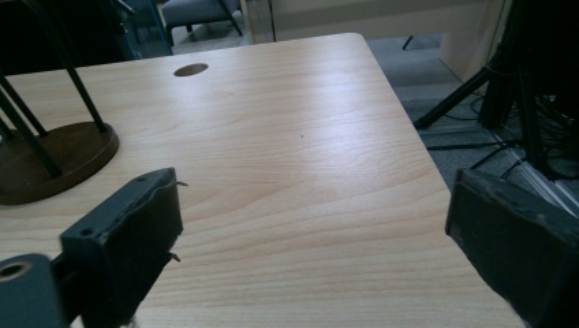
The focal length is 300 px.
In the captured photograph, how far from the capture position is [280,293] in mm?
143

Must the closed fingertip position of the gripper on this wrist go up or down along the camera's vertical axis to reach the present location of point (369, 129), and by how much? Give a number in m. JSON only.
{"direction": "up", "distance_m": 0.035}

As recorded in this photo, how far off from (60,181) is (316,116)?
0.695 ft

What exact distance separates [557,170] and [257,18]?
136.7 centimetres

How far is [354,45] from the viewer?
1.352ft

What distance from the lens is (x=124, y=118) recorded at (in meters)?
0.323

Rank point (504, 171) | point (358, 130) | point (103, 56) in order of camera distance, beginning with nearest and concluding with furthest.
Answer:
point (358, 130)
point (504, 171)
point (103, 56)

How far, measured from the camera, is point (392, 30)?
1445mm

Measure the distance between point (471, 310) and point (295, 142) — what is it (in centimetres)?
15.8

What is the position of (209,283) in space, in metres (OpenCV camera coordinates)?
(-0.040, 0.061, 0.152)

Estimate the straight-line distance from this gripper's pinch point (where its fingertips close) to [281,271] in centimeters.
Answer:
6.4

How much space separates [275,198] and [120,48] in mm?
1577

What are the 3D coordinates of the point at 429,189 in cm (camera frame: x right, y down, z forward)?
(8.8, 1.6, 18.4)

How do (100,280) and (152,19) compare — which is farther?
(152,19)

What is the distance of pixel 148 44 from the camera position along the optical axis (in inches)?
68.11

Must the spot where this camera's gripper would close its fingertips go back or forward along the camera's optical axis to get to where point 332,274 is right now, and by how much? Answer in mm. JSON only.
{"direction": "forward", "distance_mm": 35}

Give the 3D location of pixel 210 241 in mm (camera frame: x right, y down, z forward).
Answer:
(-45, 45, 173)

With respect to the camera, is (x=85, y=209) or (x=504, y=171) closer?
(x=85, y=209)

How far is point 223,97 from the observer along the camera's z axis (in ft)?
1.090

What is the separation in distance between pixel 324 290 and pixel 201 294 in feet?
0.200

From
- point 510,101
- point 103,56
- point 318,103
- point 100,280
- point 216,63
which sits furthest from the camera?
point 103,56

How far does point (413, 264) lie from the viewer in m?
0.146

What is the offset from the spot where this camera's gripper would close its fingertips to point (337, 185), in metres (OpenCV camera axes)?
(0.024, 0.008, 0.085)

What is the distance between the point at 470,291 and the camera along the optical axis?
0.132 metres

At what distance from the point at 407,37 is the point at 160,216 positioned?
2.675m

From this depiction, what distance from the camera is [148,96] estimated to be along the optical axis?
364 mm
